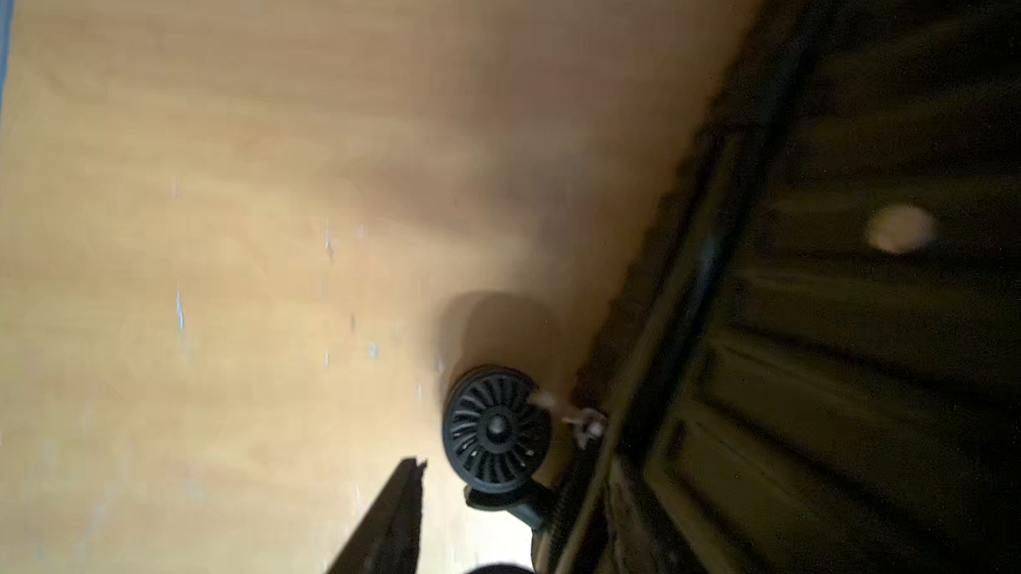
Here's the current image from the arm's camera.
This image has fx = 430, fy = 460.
depth of the wheel at x=493, y=429
No need to be exact.
=> 23 cm
Width of the wheel at x=493, y=429 greater than 3 cm?
=> yes
